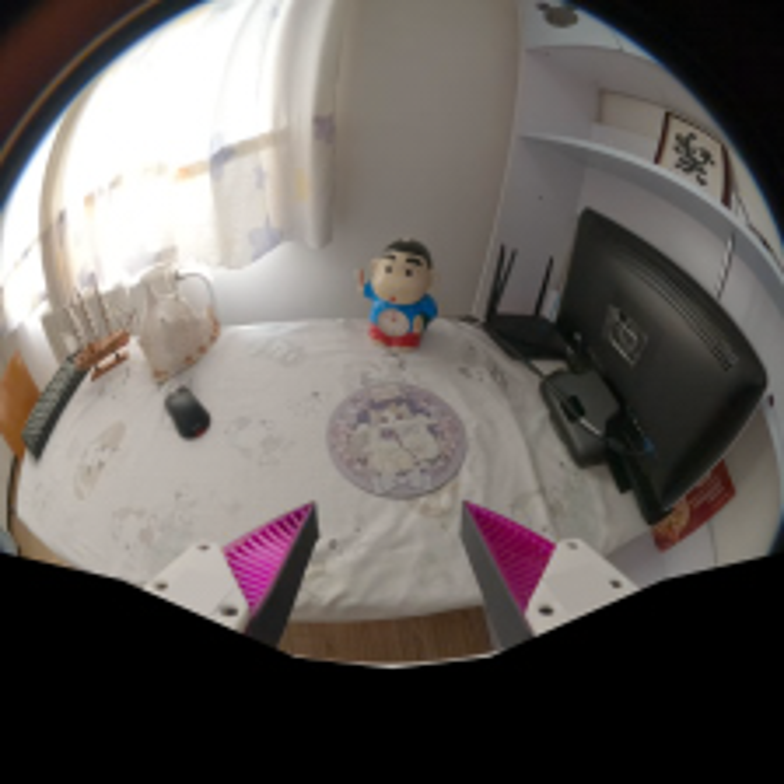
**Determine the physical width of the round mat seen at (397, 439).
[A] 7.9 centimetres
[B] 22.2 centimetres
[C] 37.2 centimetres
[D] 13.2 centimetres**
B

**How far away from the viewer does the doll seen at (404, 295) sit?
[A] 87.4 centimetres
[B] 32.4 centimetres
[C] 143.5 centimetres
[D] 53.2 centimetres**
D

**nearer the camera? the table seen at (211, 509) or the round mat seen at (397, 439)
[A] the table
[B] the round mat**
A

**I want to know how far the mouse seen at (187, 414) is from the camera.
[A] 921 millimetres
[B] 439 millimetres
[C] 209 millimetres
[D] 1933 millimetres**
B

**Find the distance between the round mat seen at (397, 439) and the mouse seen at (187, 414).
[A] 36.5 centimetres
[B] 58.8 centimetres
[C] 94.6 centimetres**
A

